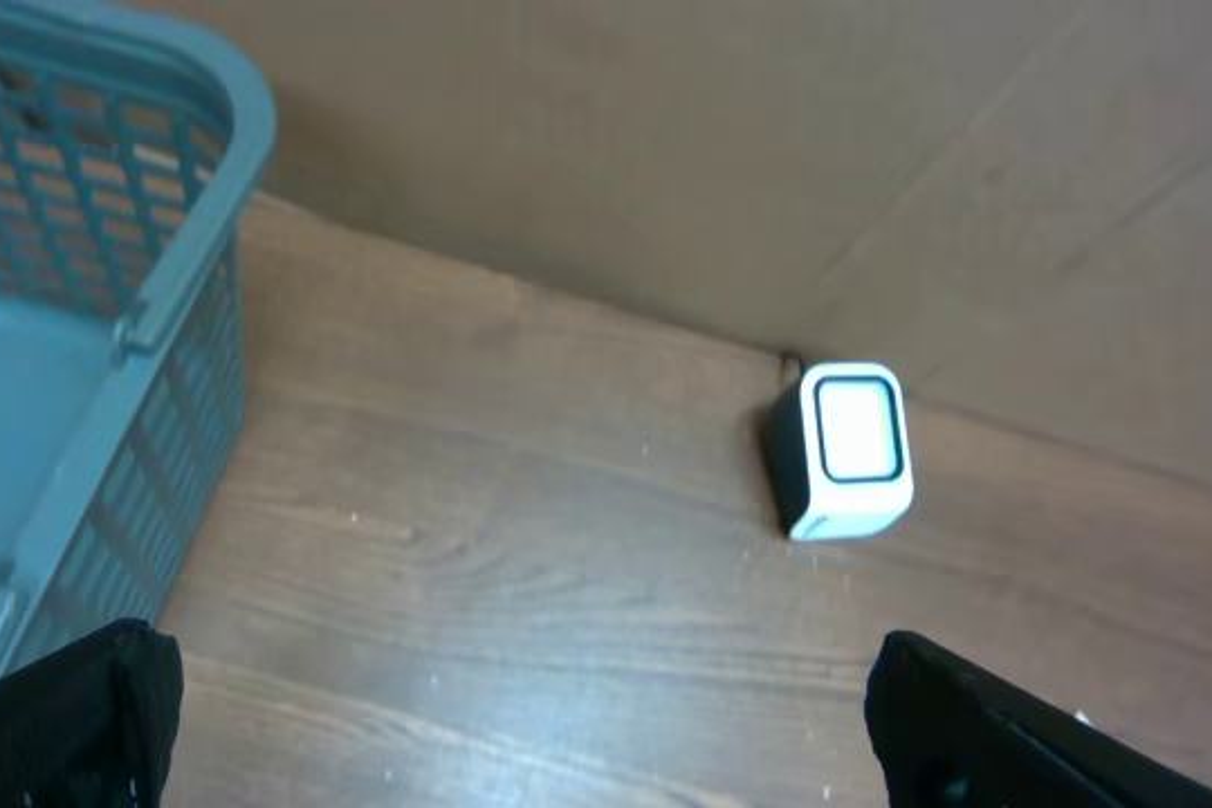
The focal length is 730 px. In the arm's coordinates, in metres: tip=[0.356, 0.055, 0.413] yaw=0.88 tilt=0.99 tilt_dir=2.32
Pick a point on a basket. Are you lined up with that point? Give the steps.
Basket: at (32, 142)
Going straight down, the gripper lands at: (375, 785)
Offset right in the image ≈ -0.223 m
Offset up in the image ≈ 0.297 m
Image right, in the arm's axes = (cos(yaw), sin(yaw)) = (cos(0.88), sin(0.88)) = (0.637, 0.771)
Image up, in the arm's axes = (-sin(yaw), cos(yaw)) = (-0.771, 0.637)
Move = offset right · image right + offset up · image up = -0.223 · (0.637, 0.771) + 0.297 · (-0.771, 0.637) = (-0.371, 0.017) m
Target = tip + move = (0.356, 0.055) + (-0.371, 0.017) = (-0.015, 0.072) m
Length of the move = √((-0.371)² + 0.017²) = 0.371 m
Lined up (within 0.02 m)? 0.371 ≥ 0.02, so no
